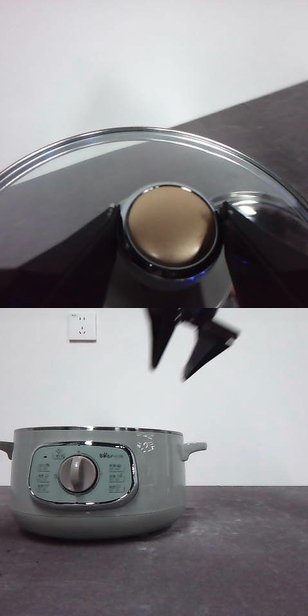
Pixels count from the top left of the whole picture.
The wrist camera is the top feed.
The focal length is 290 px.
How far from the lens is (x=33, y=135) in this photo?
2.422 ft

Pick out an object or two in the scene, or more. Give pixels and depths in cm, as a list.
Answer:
- lid (87, 180): 77.2 cm

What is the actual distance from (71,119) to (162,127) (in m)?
0.254

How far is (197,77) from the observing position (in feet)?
2.570

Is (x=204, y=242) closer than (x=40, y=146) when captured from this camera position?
Yes

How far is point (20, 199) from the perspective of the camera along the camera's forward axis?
0.769 metres

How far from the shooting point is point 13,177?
205mm

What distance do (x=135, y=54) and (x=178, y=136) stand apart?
1.710ft

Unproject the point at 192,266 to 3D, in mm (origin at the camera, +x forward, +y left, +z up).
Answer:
(108, -14, -42)

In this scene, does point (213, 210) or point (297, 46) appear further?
point (297, 46)

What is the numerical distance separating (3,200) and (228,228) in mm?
792

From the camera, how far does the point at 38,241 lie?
2.156ft

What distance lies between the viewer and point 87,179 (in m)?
0.776

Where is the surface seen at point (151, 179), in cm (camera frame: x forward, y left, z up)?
(73.0, 0.6, -6.4)

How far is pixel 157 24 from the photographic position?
680 millimetres

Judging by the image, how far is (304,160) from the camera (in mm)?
679

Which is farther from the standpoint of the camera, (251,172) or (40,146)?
(40,146)

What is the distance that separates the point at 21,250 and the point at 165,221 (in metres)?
0.629
